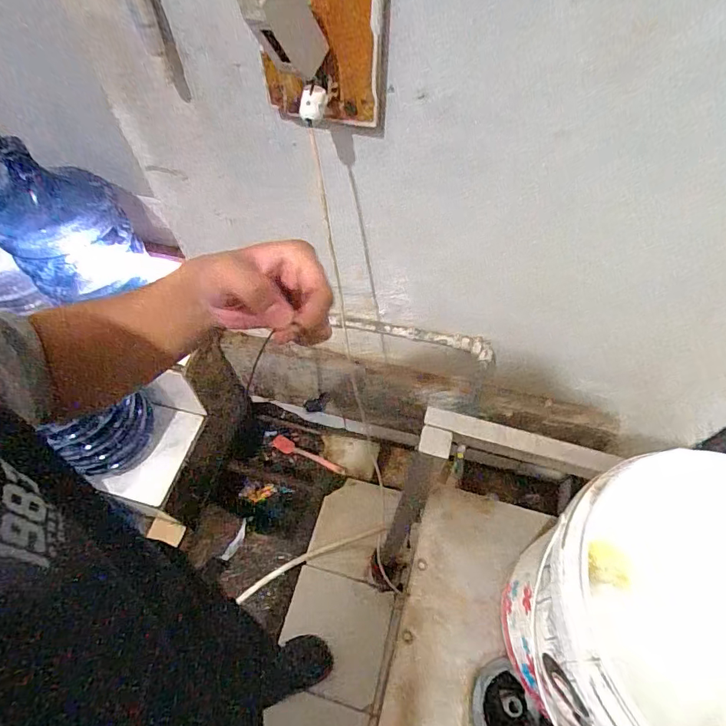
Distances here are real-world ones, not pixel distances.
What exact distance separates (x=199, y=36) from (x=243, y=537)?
4.165ft

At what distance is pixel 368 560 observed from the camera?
51.94 inches

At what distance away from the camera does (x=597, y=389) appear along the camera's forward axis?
3.510ft

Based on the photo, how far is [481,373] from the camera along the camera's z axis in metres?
1.12

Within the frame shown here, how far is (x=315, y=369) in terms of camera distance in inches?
49.98

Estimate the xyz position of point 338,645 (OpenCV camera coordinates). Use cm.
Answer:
(-6.8, 78.0, 121.9)

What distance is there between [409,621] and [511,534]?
0.696 ft

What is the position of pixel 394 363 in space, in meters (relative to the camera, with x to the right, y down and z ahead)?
(0.084, 0.002, 1.183)

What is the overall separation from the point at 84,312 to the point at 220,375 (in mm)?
959

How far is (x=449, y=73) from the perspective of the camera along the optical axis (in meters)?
0.62

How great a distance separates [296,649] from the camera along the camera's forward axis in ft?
3.99

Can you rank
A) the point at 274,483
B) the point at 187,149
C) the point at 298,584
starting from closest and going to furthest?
the point at 187,149 < the point at 298,584 < the point at 274,483

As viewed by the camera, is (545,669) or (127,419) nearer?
(545,669)

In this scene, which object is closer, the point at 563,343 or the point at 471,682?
the point at 471,682

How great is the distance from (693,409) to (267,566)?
1.20 metres

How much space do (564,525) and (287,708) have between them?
3.508 feet

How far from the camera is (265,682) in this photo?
1157mm

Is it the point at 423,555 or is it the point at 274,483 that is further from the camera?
the point at 274,483

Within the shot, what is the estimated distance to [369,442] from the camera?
61.64 inches

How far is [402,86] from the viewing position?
2.112ft

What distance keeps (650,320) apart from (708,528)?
500mm

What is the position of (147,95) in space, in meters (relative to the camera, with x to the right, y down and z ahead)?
(-0.347, -0.430, 0.710)

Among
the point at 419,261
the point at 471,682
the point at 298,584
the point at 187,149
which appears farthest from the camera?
the point at 298,584
